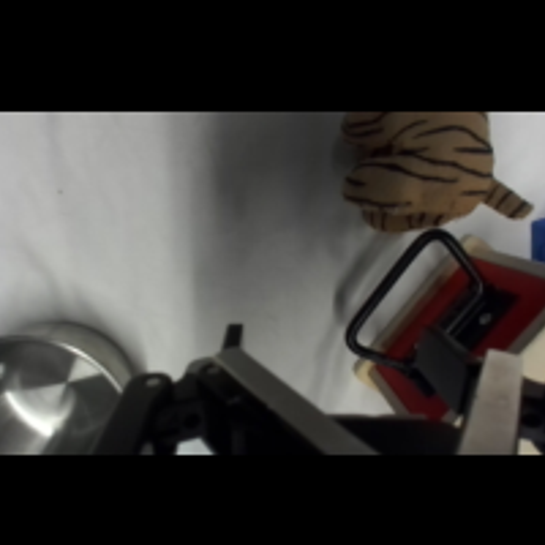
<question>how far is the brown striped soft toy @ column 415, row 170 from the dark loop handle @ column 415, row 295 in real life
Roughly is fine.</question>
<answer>126 mm.</answer>
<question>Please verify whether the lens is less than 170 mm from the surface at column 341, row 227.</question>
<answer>No.</answer>
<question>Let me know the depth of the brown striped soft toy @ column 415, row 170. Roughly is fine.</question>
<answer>196 mm.</answer>
